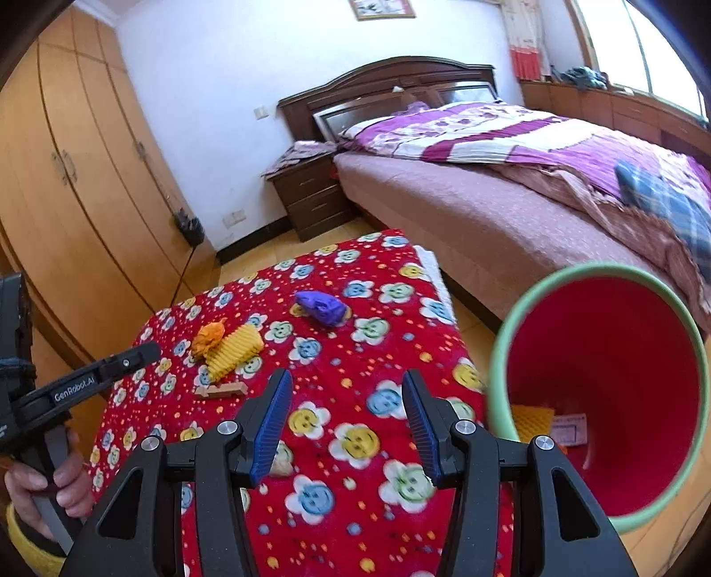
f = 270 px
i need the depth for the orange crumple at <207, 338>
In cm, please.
In this image, the depth of the orange crumple at <207, 338> is roughly 32.1 cm.

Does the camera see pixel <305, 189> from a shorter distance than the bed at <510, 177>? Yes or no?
No

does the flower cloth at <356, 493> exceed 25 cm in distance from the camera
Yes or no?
No

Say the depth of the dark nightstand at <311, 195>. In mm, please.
The dark nightstand at <311, 195> lies at roughly 1675 mm from the camera.

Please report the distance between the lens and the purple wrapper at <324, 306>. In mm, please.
The distance from the camera to the purple wrapper at <324, 306> is 291 mm.

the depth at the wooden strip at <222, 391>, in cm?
Seen from the camera, the wooden strip at <222, 391> lies at a depth of 26.8 cm.

